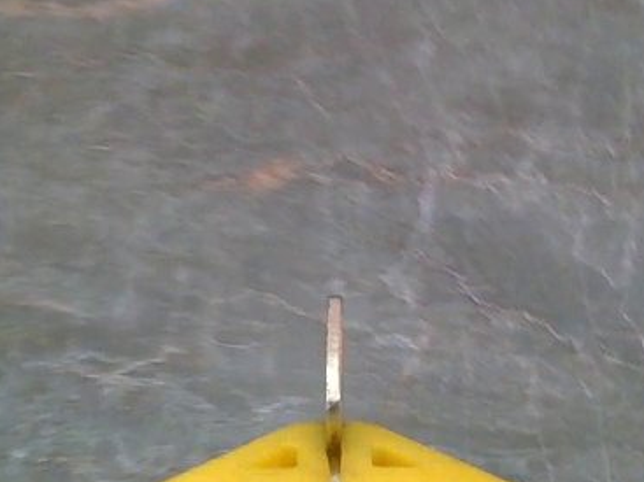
Pixel (x=134, y=141) — depth? Round it.
Answer: 28 centimeters.
Depth of pixel (x=436, y=274) from the viewer? Round it.
Answer: 23 centimeters.
Work out whether pixel (x=190, y=0) or pixel (x=423, y=174) is the more distant one.
Answer: Pixel (x=190, y=0).
Distance of pixel (x=441, y=277) from the lens? Round it.
Answer: 23 centimeters.
nearer the camera? pixel (x=125, y=239) or pixel (x=560, y=382)
Answer: Pixel (x=560, y=382).
